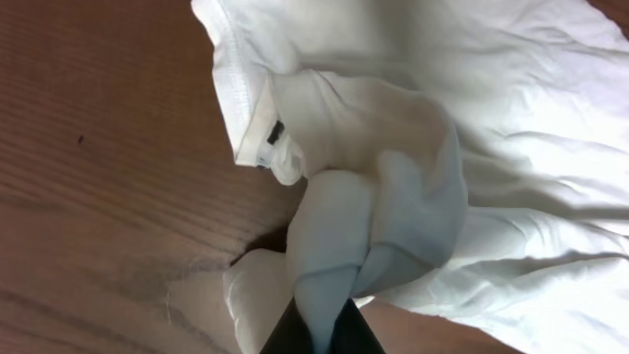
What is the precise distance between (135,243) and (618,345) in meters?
0.336

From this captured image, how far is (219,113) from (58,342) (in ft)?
0.615

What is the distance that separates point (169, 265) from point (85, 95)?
0.413 ft

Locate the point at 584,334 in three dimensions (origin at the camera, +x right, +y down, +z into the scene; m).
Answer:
(0.185, 0.108, 0.234)

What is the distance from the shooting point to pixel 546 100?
0.765ft

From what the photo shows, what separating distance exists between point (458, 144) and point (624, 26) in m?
0.141

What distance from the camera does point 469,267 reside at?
0.232 metres

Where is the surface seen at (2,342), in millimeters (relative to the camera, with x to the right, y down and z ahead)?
(-208, 110, 237)

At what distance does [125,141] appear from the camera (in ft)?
0.778

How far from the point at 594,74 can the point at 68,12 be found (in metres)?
0.355

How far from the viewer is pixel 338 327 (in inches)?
2.75

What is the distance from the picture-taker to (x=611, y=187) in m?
0.235

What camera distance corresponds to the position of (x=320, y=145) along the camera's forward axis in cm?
23.0

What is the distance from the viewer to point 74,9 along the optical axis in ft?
0.780

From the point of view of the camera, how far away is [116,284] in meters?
0.237

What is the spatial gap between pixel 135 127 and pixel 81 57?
0.059 metres

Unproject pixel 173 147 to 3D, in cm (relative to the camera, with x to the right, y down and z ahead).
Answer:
(-9.4, -1.9, 23.7)

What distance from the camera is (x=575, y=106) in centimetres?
23.3
